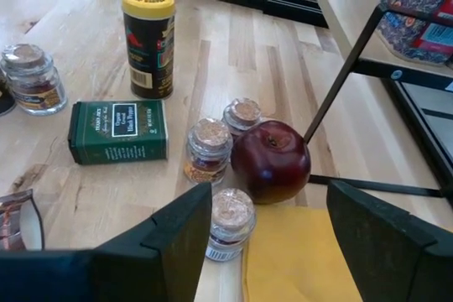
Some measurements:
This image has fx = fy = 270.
Query: How wide should I open the fingers to get around the dark red apple @ [270, 162] (mm)? Reply in plain English.
Result: About 61 mm.
Query: What's the 3D distance the dark red apple @ [270, 162] to the green box @ [117, 132] (mm)? Reply in plain English.
Result: Somewhere around 138 mm.
